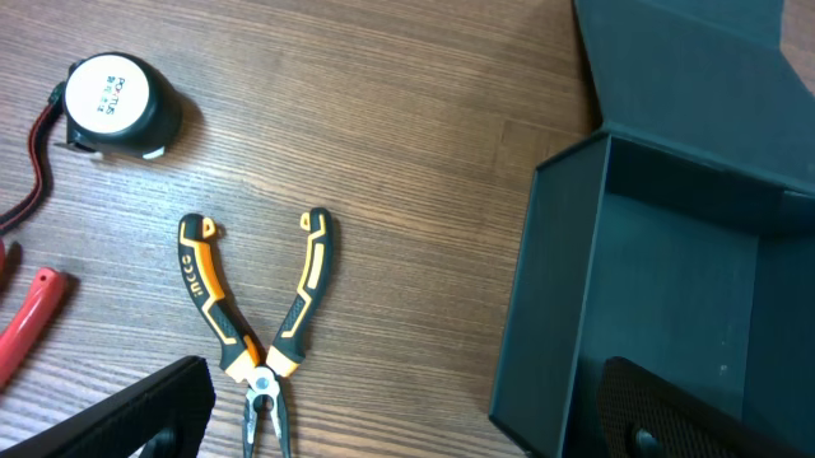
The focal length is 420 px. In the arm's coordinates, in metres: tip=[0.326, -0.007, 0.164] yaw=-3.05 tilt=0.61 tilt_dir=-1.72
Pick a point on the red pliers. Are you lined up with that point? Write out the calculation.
Red pliers: at (46, 290)
Where the gripper would land if lowered vertically: (362, 317)
Offset right in the image: about -0.177 m
Offset up in the image: about 0.016 m
Image right, in the arm's axes = (cos(yaw), sin(yaw)) = (cos(-3.05), sin(-3.05)) = (-0.996, -0.091)
Image up, in the arm's axes = (-sin(yaw), cos(yaw)) = (0.091, -0.996)
Move = offset right * image right + offset up * image up = -0.177 * (-0.996, -0.091) + 0.016 * (0.091, -0.996) = (0.178, 0.000) m
Target = tip + move = (0.326, -0.007) + (0.178, 0.000) = (0.504, -0.007) m
Distance to move = sqrt(0.178^2 + 0.000^2) = 0.178 m
Lined up (within 0.02 m)? 0.178 >= 0.02, so no
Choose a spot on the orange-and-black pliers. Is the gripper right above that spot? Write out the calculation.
Orange-and-black pliers: at (242, 364)
Where the gripper would land if lowered vertically: (362, 317)
Offset right in the image: about -0.070 m
Offset up in the image: about -0.025 m
Image right, in the arm's axes = (cos(yaw), sin(yaw)) = (cos(-3.05), sin(-3.05)) = (-0.996, -0.091)
Image up, in the arm's axes = (-sin(yaw), cos(yaw)) = (0.091, -0.996)
Move = offset right * image right + offset up * image up = -0.070 * (-0.996, -0.091) + (-0.025) * (0.091, -0.996) = (0.067, 0.031) m
Target = tip + move = (0.326, -0.007) + (0.067, 0.031) = (0.393, 0.024) m
Distance to move = sqrt(0.067^2 + 0.031^2) = 0.074 m
Lined up (within 0.02 m)? 0.074 >= 0.02, so no
